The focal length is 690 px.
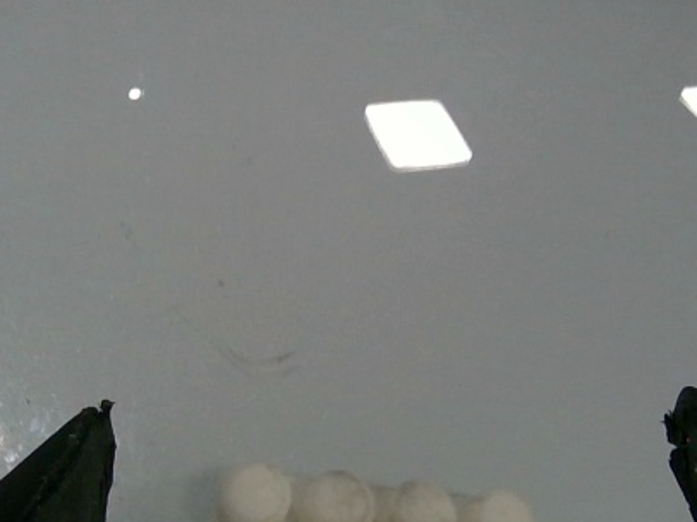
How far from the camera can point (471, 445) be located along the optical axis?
1.047 feet

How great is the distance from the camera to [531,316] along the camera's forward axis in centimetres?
38.3

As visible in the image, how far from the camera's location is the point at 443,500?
0.268 metres

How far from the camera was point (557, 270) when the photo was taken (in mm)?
411

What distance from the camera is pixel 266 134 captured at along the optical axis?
453 mm

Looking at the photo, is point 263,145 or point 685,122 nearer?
point 263,145

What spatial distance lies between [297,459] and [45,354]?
0.418ft

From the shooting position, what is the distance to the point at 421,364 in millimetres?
349

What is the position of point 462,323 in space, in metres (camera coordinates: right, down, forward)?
(0.061, 0.034, 0.373)

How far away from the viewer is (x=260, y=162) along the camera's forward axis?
1.420 ft

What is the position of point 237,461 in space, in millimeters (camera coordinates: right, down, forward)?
(-48, 86, 295)

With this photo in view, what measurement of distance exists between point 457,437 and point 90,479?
252 mm

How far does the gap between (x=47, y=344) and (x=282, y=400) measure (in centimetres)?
11.4

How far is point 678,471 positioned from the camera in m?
0.104

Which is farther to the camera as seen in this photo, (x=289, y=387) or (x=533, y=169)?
(x=533, y=169)

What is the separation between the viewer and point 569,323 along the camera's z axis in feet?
1.258

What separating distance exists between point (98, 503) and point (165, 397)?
22.5 centimetres

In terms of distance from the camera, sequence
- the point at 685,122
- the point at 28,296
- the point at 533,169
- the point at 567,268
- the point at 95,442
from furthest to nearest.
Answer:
the point at 685,122 > the point at 533,169 > the point at 567,268 > the point at 28,296 > the point at 95,442

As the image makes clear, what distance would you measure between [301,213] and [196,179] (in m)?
0.067

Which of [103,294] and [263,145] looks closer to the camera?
[103,294]

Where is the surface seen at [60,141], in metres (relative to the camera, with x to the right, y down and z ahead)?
(-0.177, -0.073, 0.411)

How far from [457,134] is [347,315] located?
0.187 meters

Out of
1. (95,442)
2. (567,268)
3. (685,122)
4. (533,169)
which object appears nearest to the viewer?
(95,442)
